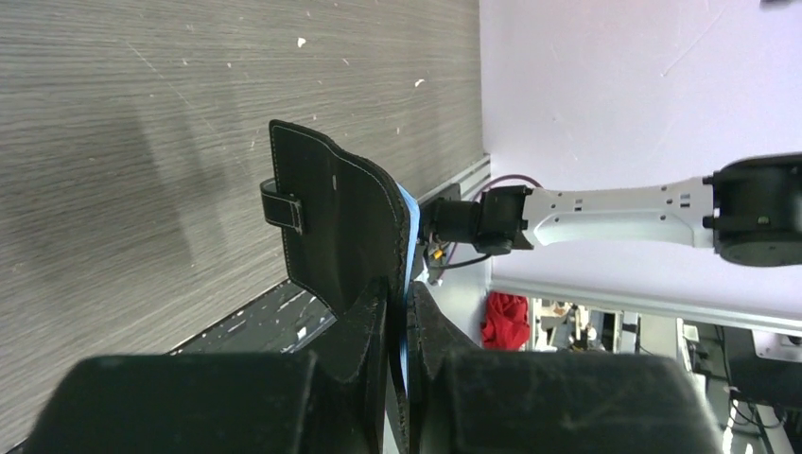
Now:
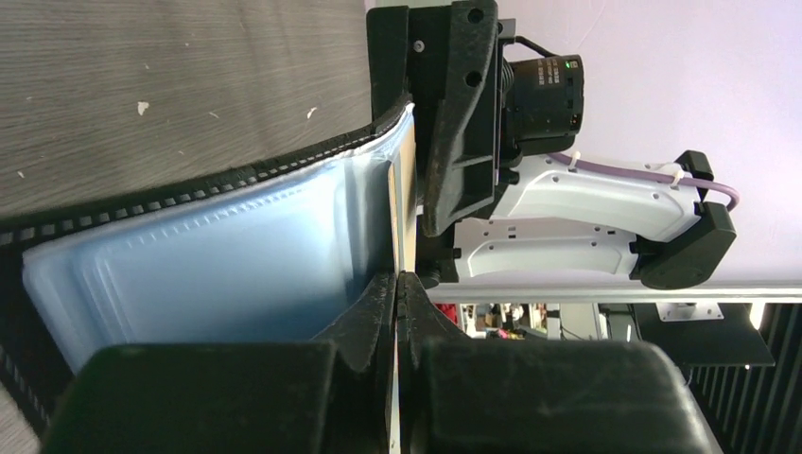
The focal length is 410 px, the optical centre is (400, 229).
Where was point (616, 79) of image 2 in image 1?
[728, 85]
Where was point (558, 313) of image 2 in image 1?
[636, 328]
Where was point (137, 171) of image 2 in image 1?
[291, 86]
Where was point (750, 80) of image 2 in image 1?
out of view
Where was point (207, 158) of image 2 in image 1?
[336, 92]
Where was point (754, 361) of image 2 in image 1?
out of view
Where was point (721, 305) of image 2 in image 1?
out of view
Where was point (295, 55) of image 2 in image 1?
[413, 32]
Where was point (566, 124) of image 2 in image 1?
moved
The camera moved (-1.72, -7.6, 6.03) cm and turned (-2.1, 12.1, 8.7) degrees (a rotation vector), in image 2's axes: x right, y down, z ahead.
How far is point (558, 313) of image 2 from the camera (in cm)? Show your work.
In image 1: (636, 328)
Lens distortion: small
With the camera's turn undone = (636, 328) rotated by (2.1, -12.1, -8.7) degrees = (541, 277)
Parallax in y = 277 − 313 = -36 px
Pixels from centre = 277 − 229 = 48 px
Depth = (focal length × move down − pixels from centre × move ahead) / parallax = (410 × (-7.6) − 48 × 6.03) / (-36) = (-3116 − 289.44) / (-36) = -3405.44 / (-36) = 94.6 cm
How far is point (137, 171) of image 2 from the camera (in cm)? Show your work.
In image 1: (291, 86)
Lens distortion: small
With the camera's turn undone = (291, 86) rotated by (2.1, -12.1, -8.7) degrees = (164, 82)
Parallax in y = 82 − 171 = -89 px
Pixels from centre = 82 − 229 = -147 px
Depth = (focal length × move down − pixels from centre × move ahead) / parallax = (410 × (-7.6) − (-147) × 6.03) / (-89) = (-3116 − (-886.41)) / (-89) = -2229.59 / (-89) = 25.1 cm
